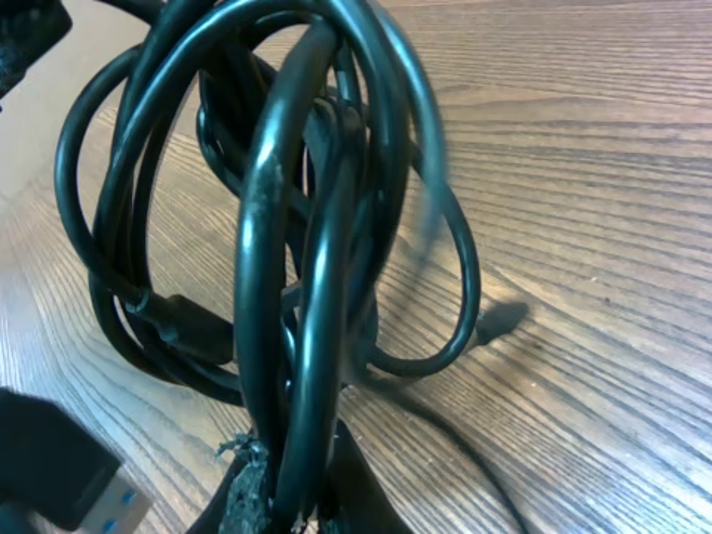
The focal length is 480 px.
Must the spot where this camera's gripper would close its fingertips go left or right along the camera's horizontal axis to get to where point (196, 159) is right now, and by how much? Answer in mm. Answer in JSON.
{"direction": "left", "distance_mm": 157}

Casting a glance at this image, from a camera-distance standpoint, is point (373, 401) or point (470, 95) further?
point (470, 95)

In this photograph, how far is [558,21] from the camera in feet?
1.111

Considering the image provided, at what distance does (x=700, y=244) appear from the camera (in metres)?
0.214

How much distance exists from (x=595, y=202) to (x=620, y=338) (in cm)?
7.4

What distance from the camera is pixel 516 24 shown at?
0.358 meters

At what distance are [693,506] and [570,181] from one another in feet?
0.507

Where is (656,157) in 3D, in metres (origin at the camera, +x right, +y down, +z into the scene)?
(0.146, -0.053, 0.246)

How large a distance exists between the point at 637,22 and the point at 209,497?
1.215 ft

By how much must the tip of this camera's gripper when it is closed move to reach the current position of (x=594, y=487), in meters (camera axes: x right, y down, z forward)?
(0.095, 0.046, 0.087)

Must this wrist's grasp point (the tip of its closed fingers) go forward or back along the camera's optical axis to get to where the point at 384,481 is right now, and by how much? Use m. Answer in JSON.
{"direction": "forward", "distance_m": 0.122}

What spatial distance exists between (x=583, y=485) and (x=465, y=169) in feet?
0.600

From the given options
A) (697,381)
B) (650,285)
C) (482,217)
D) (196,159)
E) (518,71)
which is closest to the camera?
(697,381)

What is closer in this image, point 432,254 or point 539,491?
point 539,491

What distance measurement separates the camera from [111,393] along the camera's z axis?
338 millimetres

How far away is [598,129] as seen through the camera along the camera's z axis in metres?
0.271

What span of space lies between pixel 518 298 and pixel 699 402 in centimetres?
7.8

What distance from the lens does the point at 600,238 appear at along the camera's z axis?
0.236 m

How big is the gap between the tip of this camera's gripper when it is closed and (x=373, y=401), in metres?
0.151

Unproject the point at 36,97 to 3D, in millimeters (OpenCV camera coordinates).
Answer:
(-503, -268, 710)

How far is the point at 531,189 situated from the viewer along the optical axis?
27.0cm

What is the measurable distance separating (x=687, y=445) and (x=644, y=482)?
20mm

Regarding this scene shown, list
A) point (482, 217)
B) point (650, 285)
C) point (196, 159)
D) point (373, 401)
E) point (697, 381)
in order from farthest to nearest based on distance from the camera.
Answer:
point (196, 159), point (482, 217), point (373, 401), point (650, 285), point (697, 381)

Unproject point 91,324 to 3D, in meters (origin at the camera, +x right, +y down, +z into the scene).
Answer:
(-0.234, 0.051, 0.405)

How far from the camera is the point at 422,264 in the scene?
275 mm

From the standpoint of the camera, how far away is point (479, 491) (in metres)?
0.197

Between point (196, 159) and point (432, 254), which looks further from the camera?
point (196, 159)
